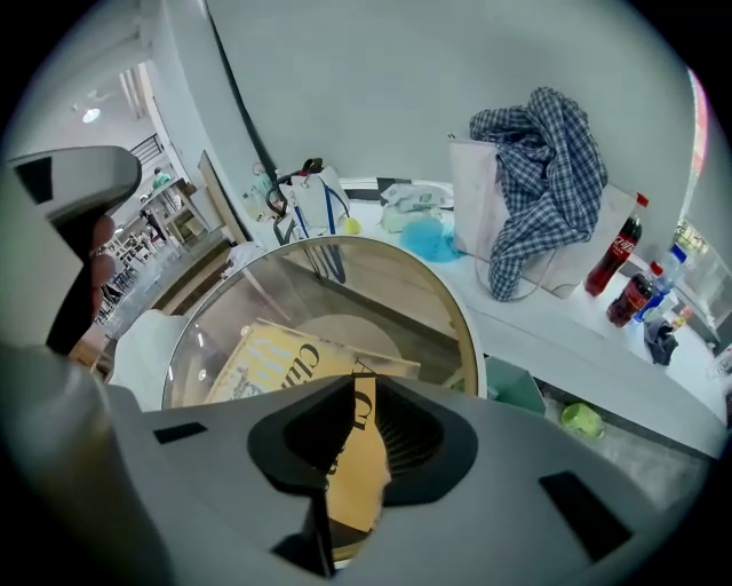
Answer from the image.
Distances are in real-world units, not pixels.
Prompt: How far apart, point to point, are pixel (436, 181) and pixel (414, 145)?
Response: 4.6 inches

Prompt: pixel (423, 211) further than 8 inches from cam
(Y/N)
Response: Y

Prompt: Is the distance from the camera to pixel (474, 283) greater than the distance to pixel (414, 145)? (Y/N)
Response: N

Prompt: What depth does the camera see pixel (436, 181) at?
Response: 16.3 inches

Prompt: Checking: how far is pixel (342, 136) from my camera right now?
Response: 19.3 inches

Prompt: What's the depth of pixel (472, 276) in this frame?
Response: 13.2 inches

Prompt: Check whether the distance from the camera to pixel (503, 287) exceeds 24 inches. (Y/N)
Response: N

